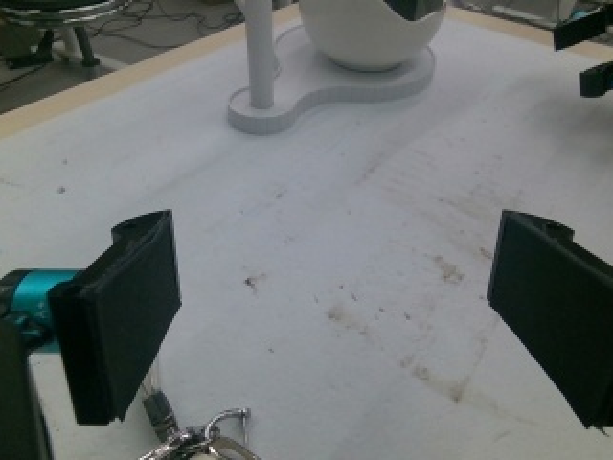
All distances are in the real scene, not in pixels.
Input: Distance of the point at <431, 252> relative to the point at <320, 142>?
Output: The distance from the point at <320, 142> to the point at <431, 252> is 13.0 centimeters.
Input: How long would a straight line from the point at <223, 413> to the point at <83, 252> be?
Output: Going straight from the point at <223, 413> to the point at <83, 252> covers 13.2 centimeters.
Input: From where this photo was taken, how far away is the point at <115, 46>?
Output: The z-distance from the camera to the point at <115, 46> is 188.3 centimeters.
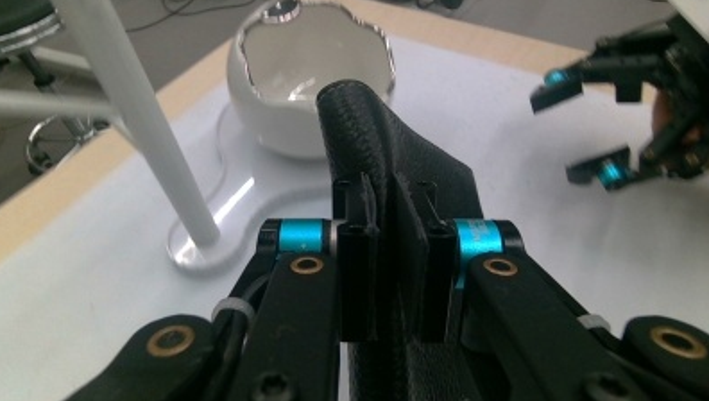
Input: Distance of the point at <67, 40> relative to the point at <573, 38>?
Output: The distance from the point at <573, 38> to the point at <67, 40> is 216.4 centimeters.
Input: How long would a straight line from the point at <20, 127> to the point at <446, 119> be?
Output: Going straight from the point at <20, 127> to the point at <446, 119> covers 154.4 centimeters.
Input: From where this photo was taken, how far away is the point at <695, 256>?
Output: The z-distance from the camera to the point at <695, 256> is 29.8 centimeters.
